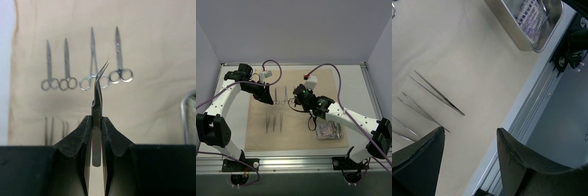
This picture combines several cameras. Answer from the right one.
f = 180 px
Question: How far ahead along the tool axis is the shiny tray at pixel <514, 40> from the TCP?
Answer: The along-axis distance from the fingertips to the shiny tray at pixel <514, 40> works out to 30 centimeters.

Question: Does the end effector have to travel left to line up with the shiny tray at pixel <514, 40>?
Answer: no

